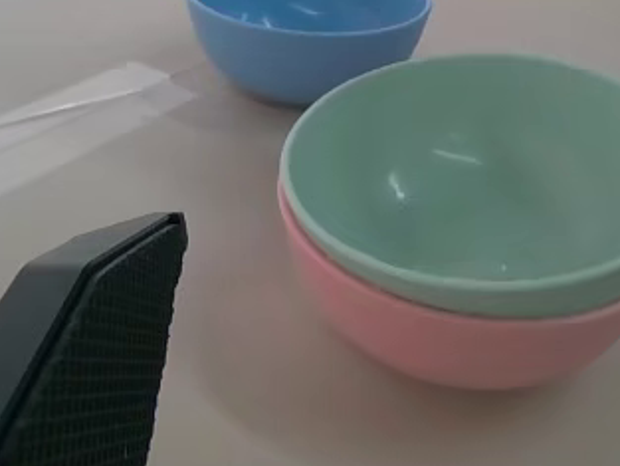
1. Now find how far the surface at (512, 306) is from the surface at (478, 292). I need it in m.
0.010m
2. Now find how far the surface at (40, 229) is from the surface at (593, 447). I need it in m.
0.220m
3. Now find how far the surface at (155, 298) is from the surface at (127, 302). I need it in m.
0.009m
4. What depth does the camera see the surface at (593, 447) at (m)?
0.230m
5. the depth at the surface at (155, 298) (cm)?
9.3cm
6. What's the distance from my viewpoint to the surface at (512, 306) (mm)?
203mm
